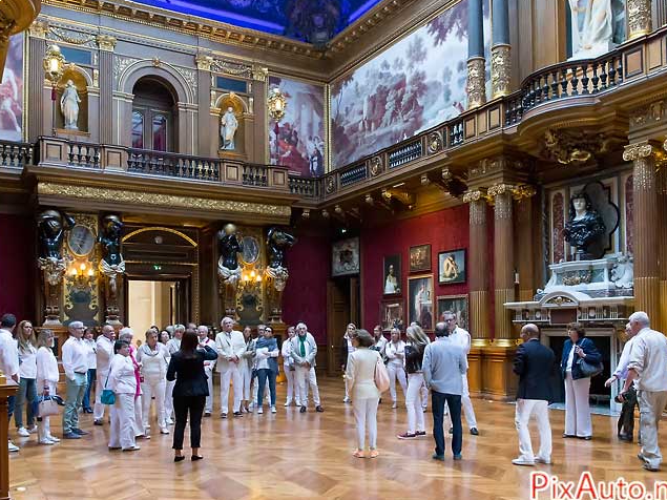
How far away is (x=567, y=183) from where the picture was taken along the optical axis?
1464 centimetres

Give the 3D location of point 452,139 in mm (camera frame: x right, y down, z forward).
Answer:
(2578, -2407, 16111)

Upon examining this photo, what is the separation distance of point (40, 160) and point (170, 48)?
5.38 meters

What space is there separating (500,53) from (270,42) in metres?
8.64

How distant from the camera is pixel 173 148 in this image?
21.2m

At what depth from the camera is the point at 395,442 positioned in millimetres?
9401

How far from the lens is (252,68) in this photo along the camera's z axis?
2194cm

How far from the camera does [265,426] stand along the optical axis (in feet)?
36.1

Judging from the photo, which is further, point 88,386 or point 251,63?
point 251,63

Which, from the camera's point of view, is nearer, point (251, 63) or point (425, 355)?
point (425, 355)

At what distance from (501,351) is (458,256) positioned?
334 centimetres

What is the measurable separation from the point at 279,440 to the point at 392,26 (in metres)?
13.6

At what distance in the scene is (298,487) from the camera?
6.90m

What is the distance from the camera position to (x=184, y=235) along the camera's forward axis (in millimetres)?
20467

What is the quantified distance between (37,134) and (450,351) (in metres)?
14.2

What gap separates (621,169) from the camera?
13.6 m

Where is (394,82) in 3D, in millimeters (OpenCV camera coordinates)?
(1635, -4495, 19937)

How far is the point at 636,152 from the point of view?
11.9 m

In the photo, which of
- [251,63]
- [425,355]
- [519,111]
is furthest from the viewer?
[251,63]

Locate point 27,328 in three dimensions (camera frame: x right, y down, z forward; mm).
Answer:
(-4123, 1056, 10064)

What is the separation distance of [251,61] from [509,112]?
9.87 m

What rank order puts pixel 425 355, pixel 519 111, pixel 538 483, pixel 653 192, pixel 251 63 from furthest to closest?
pixel 251 63
pixel 519 111
pixel 653 192
pixel 425 355
pixel 538 483
